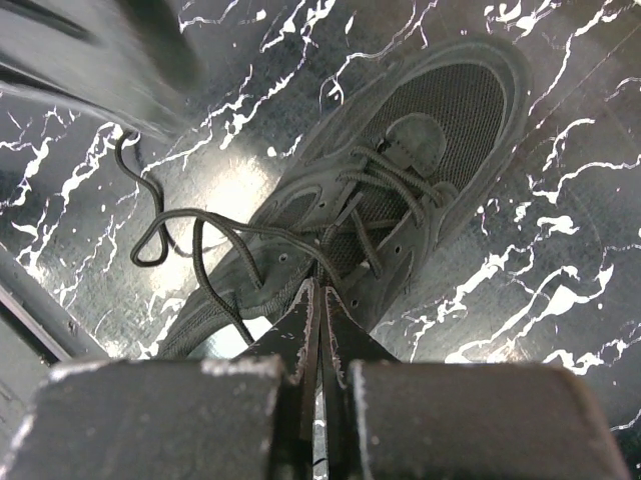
<question>How far away from the viewer does the point at (210, 167) sit?
[1] 18 cm
[2] 11 cm
[3] 7 cm
[4] 27 cm</question>
<answer>4</answer>
<question>the camera and the point at (128, 225) more than 40 cm apart?
[1] No
[2] Yes</question>
<answer>1</answer>
<question>Do you think the point at (464, 265) or the point at (200, 331) is closer to the camera?
[1] the point at (464, 265)
[2] the point at (200, 331)</question>
<answer>2</answer>
<question>What's the distance from my viewpoint to the point at (620, 190)?
[1] 44 cm
[2] 24 cm</question>
<answer>2</answer>
<question>What distance separates the point at (41, 227) from the camera?
[1] 53 cm
[2] 95 cm
[3] 170 cm
[4] 29 cm</question>
<answer>4</answer>
<question>dist the point at (620, 190) to the point at (464, 265)?
[1] 22 cm
[2] 47 cm
[3] 10 cm</question>
<answer>3</answer>
<question>I want to know how far the point at (283, 29) is from the camera.
[1] 47 cm
[2] 26 cm
[3] 14 cm
[4] 8 cm</question>
<answer>2</answer>
